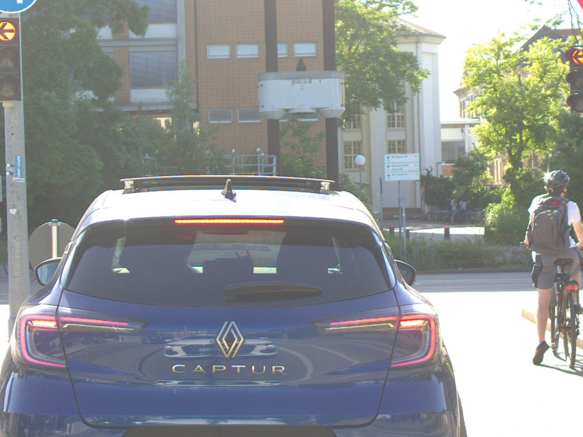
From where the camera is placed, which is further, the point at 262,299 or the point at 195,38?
the point at 195,38

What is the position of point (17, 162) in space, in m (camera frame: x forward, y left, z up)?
(52.67, 10.23, 2.07)

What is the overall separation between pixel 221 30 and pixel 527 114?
17663mm

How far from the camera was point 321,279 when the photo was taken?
5136 millimetres

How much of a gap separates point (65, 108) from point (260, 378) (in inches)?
1913

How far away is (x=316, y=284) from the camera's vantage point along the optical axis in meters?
5.01

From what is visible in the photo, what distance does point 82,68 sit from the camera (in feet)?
179

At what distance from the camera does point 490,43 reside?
256ft

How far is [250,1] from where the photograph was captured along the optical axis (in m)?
79.4

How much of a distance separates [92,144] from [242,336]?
50.1 metres

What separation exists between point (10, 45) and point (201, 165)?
15.9 m

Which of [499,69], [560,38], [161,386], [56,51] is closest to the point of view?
[161,386]

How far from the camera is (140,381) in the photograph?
4.87 metres

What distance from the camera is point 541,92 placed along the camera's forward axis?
7598 cm

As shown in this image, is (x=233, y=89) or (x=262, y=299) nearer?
(x=262, y=299)

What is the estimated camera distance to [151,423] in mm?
4827

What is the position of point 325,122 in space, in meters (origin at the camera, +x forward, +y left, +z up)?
(67.08, -1.61, 4.52)

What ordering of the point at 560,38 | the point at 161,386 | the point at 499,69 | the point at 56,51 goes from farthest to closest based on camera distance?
the point at 499,69 > the point at 560,38 > the point at 56,51 > the point at 161,386

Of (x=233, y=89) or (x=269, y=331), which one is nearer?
(x=269, y=331)

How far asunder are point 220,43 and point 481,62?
14669 mm

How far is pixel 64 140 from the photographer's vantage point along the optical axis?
52.6 meters

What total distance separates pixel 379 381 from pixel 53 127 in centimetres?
4842

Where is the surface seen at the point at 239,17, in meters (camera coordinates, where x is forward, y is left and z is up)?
(79.37, 2.92, 11.23)
